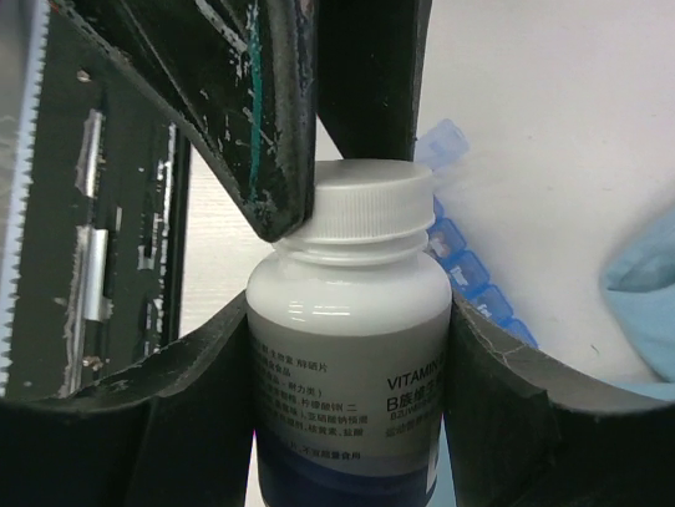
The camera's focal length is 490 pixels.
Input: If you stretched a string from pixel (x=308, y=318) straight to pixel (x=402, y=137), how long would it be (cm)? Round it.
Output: 5 cm
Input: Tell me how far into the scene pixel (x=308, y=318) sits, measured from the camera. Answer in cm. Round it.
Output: 10 cm
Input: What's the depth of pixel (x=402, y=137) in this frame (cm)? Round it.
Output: 12 cm
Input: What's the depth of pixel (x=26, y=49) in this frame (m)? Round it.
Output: 0.41 m
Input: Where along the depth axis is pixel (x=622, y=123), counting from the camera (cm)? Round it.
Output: 37 cm
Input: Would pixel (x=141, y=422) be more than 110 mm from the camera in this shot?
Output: no
